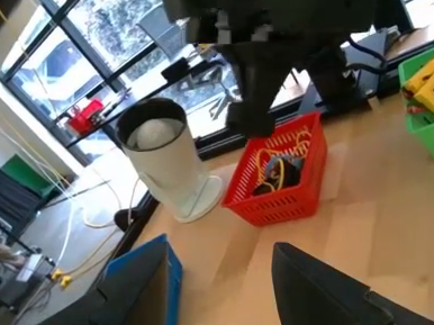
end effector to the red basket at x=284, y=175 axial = 12.6 in
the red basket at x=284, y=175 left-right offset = Right 4.2 in
